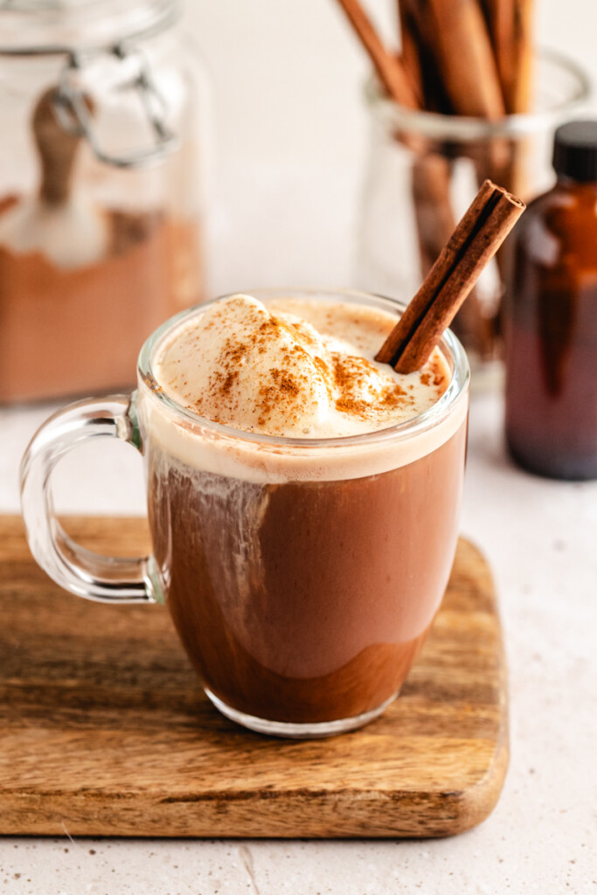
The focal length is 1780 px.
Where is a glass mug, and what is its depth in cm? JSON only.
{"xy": [275, 541], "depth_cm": 44.7}
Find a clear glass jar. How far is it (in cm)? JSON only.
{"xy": [445, 189], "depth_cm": 66.5}
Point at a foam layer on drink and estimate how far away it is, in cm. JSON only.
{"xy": [290, 389], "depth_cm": 44.2}
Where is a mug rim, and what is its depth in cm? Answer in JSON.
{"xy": [295, 442], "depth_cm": 43.1}
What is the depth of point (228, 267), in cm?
78.5
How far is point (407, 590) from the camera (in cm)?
47.0
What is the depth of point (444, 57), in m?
0.650
